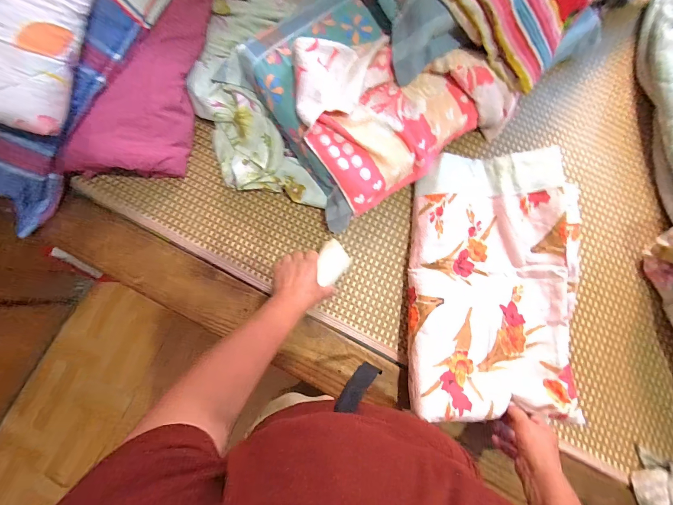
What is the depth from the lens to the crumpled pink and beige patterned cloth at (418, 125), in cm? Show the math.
Edge pixels: (296, 106), (516, 106)
Actual size parallel to the image plane ≈ 40.2 cm
Size in pixels = 516 − 296 = 220 px
Focal length ≈ 300 px
Distance from the camera = focal length × actual size ÷ size in pixels = 300 × 40.2 ÷ 220 = 54.8 cm
